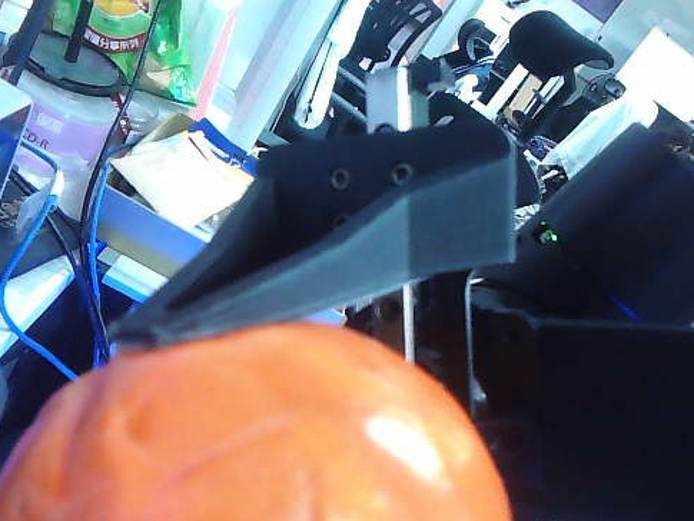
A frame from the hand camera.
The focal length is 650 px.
camera-to-orange near 249,501 distance: 62 mm.
far object pixel 159,484 vs pixel 421,133: Pixel 421,133.
depth order pixel 256,495 vs pixel 507,296 - farther: Pixel 507,296.
pixel 668,199 z-depth: 194 mm.
point-to-point distance pixel 256,495–the orange near 249,501: 1 mm.
depth of pixel 143,276: 678 mm.
